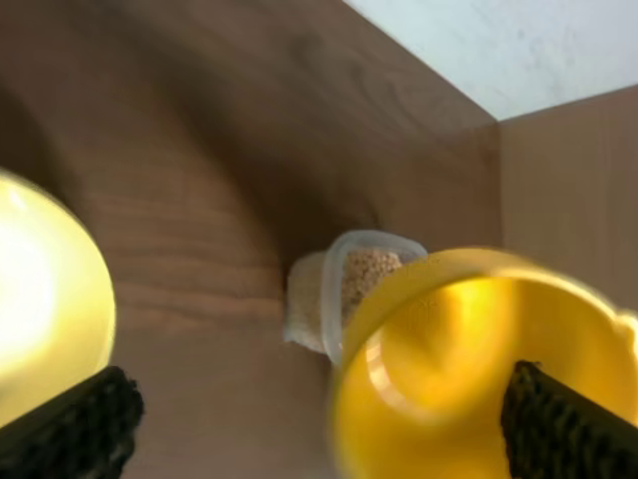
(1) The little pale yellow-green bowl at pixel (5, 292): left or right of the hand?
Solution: Left.
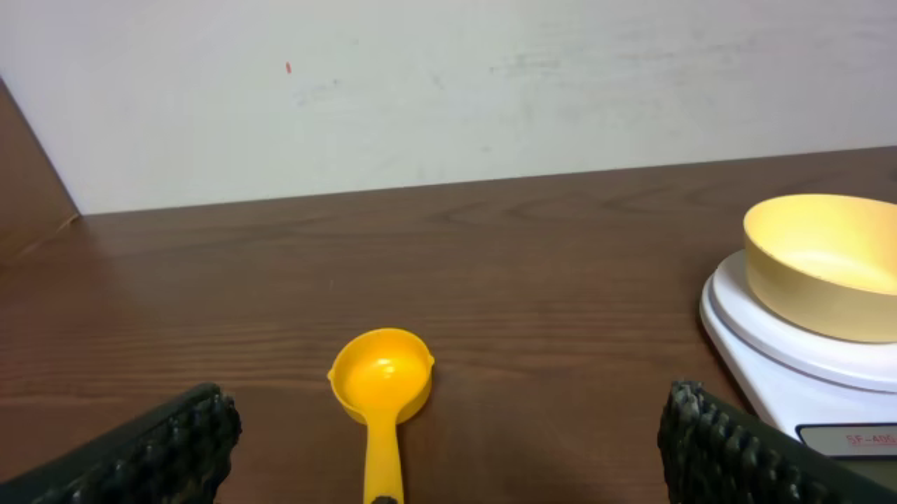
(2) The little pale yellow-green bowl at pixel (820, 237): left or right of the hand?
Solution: Right.
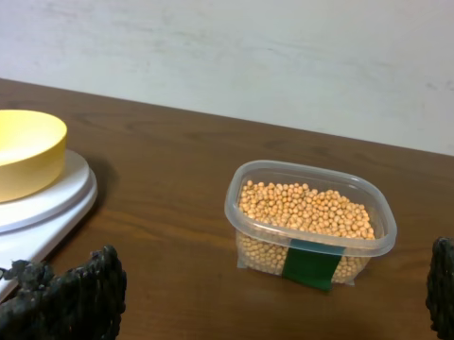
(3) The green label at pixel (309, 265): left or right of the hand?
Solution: Right.
